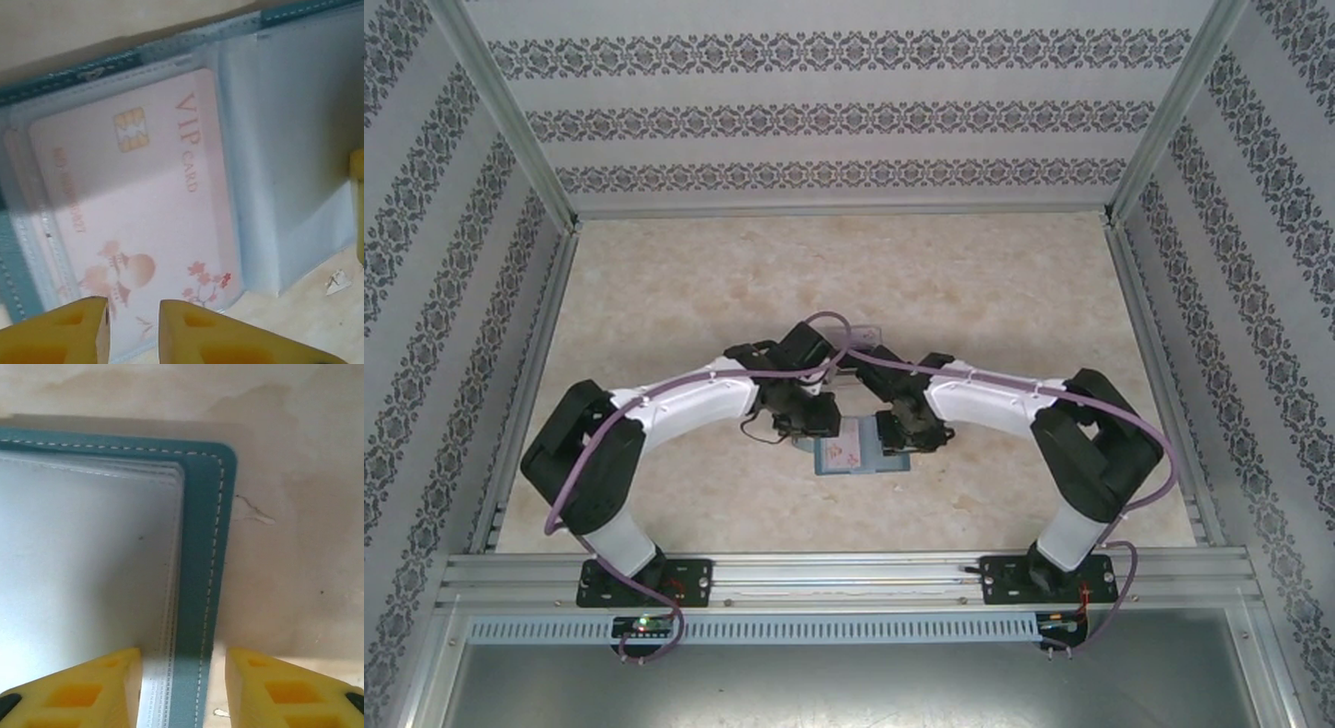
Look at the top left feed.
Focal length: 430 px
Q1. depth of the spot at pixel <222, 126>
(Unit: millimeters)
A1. The depth is 134 mm.

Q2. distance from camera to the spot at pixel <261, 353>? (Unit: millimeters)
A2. It's roughly 72 mm from the lens.

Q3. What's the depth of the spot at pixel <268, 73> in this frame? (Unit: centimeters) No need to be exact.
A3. Roughly 14 cm from the viewpoint.

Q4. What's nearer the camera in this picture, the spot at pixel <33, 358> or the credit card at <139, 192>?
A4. The nearer one is the spot at pixel <33, 358>.

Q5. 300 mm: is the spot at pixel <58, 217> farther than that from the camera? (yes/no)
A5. No.

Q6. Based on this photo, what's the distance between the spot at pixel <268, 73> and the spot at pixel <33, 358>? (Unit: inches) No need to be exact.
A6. I'd say 4 in.

